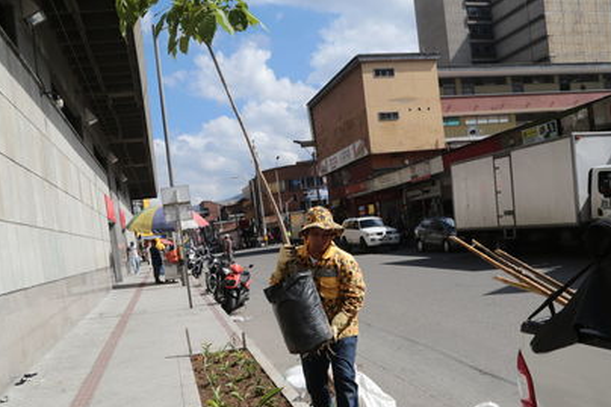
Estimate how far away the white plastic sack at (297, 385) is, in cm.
597.7
